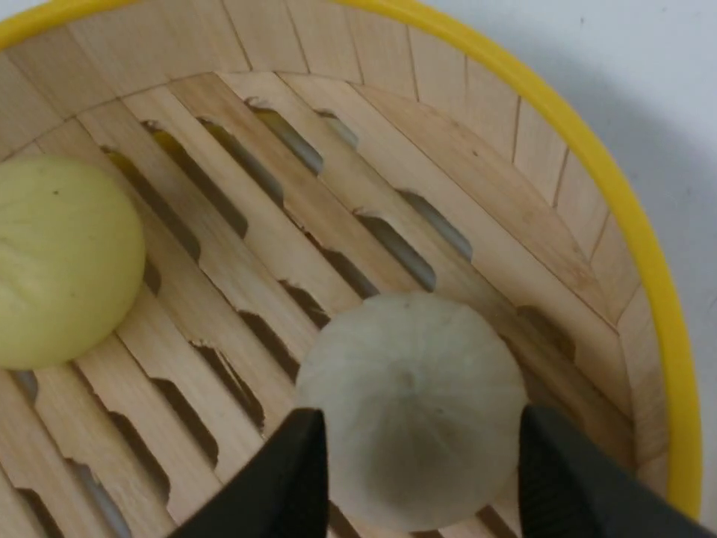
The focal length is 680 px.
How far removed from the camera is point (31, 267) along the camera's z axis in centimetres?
16.3

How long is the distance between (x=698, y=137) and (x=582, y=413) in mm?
118

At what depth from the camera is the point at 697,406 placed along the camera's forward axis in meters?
0.135

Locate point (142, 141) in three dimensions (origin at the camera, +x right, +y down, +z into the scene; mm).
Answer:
(-67, -39, 215)

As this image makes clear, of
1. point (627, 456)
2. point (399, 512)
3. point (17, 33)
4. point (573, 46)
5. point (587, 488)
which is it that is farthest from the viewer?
point (573, 46)

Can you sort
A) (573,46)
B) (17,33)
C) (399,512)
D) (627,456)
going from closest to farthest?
(399,512), (627,456), (17,33), (573,46)

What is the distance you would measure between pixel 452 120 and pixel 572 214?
0.048 m

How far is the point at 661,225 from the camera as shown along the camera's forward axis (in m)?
0.214

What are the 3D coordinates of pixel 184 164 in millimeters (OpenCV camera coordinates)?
(-53, -32, 212)

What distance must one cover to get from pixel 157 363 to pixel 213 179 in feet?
0.191

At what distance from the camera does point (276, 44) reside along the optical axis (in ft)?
0.674

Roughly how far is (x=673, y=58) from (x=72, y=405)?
22.7 cm

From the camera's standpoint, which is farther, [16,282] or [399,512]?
[16,282]

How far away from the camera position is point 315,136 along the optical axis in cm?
20.8

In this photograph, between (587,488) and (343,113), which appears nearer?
(587,488)

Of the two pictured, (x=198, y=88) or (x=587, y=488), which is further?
(x=198, y=88)

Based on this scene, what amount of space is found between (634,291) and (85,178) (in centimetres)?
13.5

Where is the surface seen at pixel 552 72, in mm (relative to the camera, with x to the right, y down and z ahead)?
(70, -71, 244)

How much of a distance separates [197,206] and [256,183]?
1.9 cm

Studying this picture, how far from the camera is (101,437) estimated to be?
17.9cm

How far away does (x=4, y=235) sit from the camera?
0.542ft

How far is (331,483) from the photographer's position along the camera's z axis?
0.136 metres

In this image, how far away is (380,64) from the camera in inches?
7.89
